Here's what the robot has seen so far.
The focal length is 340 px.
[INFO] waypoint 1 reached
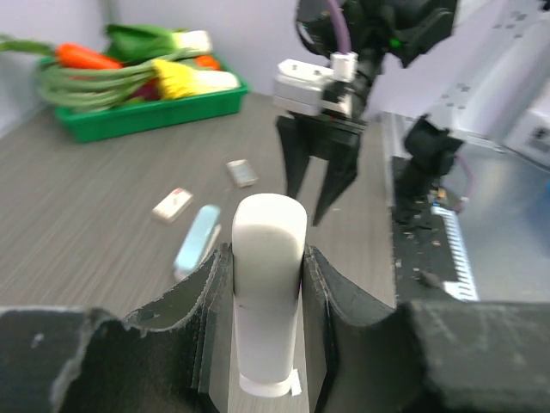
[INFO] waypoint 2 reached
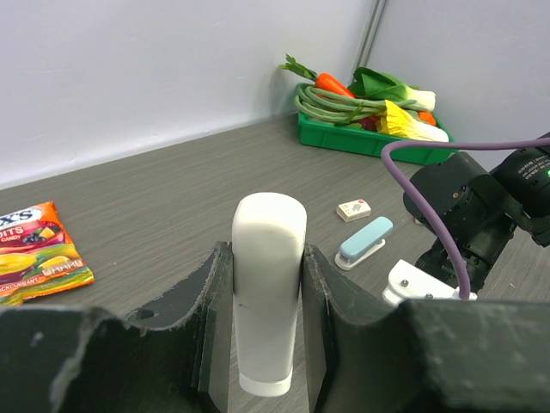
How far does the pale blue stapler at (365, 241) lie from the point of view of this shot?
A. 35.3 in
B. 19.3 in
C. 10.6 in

B

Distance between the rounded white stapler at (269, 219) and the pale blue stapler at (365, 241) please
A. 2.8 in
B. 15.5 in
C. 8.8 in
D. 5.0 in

B

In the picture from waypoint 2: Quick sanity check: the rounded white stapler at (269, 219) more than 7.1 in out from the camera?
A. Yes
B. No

B

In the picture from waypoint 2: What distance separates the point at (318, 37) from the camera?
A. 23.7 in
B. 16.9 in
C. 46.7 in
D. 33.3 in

D

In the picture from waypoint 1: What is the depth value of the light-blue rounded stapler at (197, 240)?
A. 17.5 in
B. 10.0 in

A

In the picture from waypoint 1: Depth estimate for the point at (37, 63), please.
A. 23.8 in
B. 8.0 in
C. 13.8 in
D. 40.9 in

A

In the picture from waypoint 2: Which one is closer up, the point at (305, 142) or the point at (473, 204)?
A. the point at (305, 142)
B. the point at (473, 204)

B

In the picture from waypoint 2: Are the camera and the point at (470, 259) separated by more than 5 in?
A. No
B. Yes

B

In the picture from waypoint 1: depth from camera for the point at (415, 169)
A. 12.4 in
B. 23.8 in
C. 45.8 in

B

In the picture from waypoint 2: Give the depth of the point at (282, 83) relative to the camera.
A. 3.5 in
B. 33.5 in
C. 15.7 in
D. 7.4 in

B

